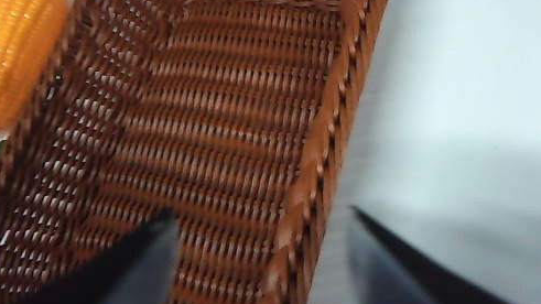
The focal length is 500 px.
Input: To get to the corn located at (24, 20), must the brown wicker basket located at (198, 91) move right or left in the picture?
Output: Left
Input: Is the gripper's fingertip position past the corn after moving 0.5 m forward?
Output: Yes
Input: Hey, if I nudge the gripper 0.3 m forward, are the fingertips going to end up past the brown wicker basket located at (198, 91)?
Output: Yes
